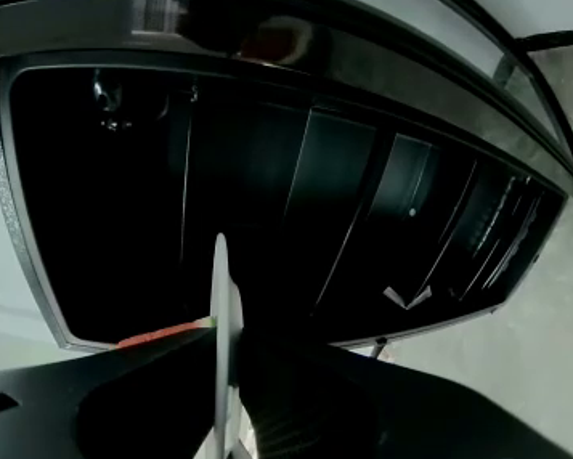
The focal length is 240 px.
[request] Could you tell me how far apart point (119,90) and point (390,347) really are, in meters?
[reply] 1.238 m
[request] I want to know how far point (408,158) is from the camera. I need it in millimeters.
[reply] 605 mm
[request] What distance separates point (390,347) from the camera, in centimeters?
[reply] 102.2 cm
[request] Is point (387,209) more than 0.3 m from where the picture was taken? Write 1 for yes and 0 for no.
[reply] 1
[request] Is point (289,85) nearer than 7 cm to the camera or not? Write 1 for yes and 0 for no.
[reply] 0
